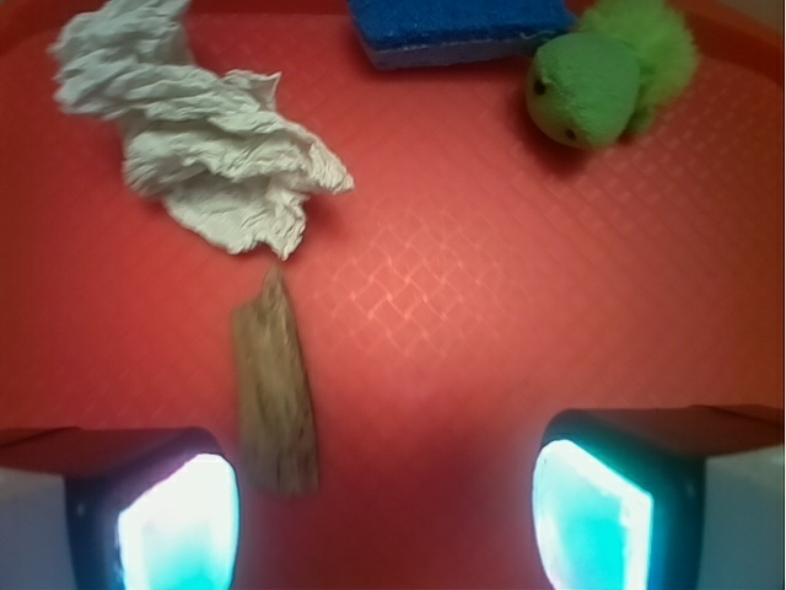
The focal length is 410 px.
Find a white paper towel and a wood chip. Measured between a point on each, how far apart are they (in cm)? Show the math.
White paper towel: pixel (233, 169), depth ≈ 11.4 cm
Wood chip: pixel (279, 464), depth ≈ 11.6 cm
Offset in the image plane ≈ 8.6 cm
Depth offset = 11.6 - 11.4 = 0.2 cm
Distance = √(offset in the image plane² + depth offset²) = √(8.6² + 0.2²) = 8.6 cm
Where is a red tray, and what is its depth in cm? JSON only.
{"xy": [504, 277], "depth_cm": 13.2}
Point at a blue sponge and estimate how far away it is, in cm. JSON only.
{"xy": [405, 33], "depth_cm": 12.4}
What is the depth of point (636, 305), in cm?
13.2
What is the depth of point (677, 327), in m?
0.132
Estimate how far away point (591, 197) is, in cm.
13.6
